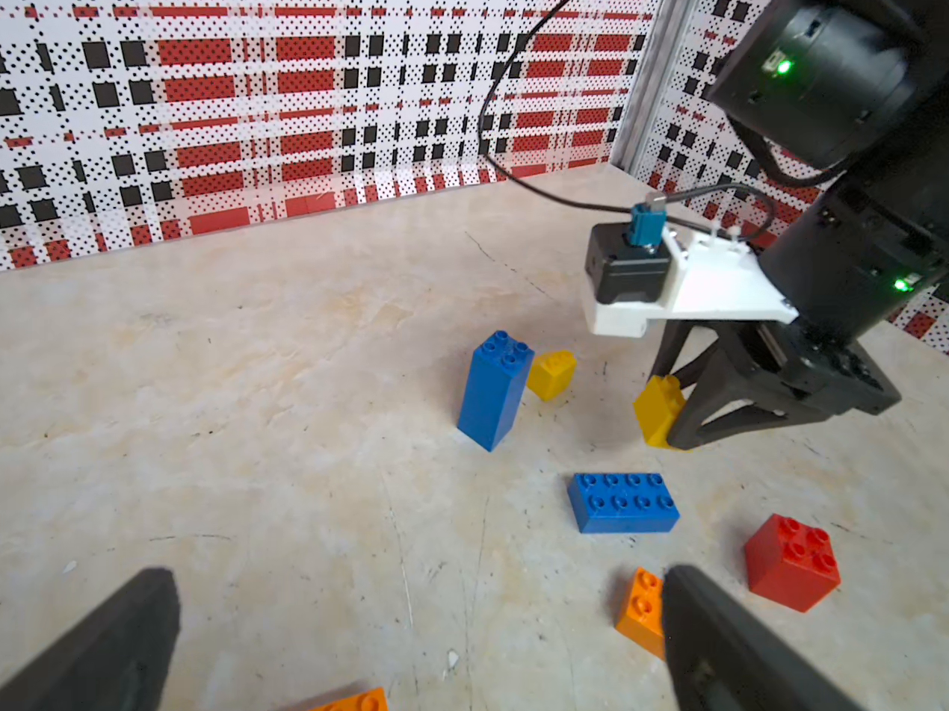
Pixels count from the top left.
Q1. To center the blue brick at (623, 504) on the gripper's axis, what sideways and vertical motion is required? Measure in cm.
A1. right by 13.7 cm, down by 16.9 cm

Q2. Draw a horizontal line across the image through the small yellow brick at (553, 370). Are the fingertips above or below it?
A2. below

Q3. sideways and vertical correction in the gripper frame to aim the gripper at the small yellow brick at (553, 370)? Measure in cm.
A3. right by 11.3 cm, down by 14.1 cm

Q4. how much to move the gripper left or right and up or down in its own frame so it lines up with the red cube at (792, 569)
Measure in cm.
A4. right by 22.1 cm, down by 17.3 cm

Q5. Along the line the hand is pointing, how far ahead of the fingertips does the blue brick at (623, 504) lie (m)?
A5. 0.177 m

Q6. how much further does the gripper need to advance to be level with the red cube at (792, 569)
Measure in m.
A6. 0.136 m

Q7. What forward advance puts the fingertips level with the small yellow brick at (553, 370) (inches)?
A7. 11.1 in

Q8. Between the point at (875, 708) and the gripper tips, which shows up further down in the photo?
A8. the point at (875, 708)

